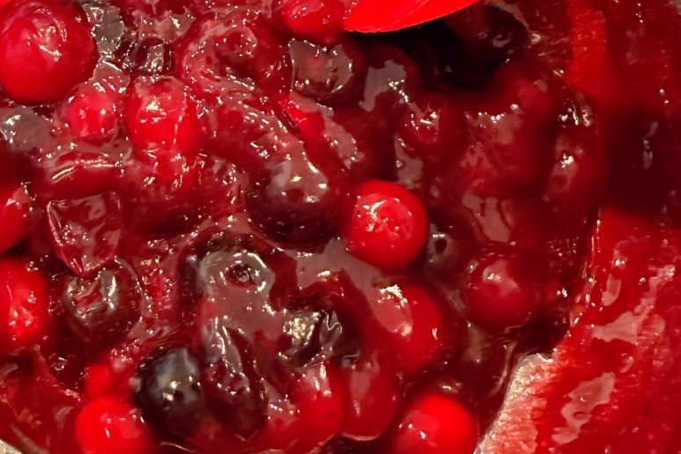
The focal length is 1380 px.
Work out how far the whole cranberry at (42, 51) is from the camera's viewpoint.
Options: 8.7 inches | 4.3 inches
=> 8.7 inches
How far is the blueberry at (171, 392) away from the whole cranberry at (42, 51)?
Options: 2.3 inches | 4.9 inches
=> 2.3 inches
Need depth of the spot at (322, 238) from the camera.
Options: 9.2 inches | 19.3 inches | 40.7 inches
=> 9.2 inches
Depth reading at the blueberry at (171, 392)?
Options: 8.8 inches | 4.4 inches
=> 8.8 inches
Estimate the real-world distance between the spot at (294, 180) and the spot at (322, 238).
=> 0.5 inches
What distance is the spot at (339, 174) from the camera at?
Options: 9.0 inches | 23.2 inches | 14.5 inches | 37.2 inches
=> 9.0 inches
How far does the spot at (97, 295) lie from the point of view of this shot?
Options: 9.1 inches | 19.2 inches | 84.4 inches | 40.2 inches
=> 9.1 inches
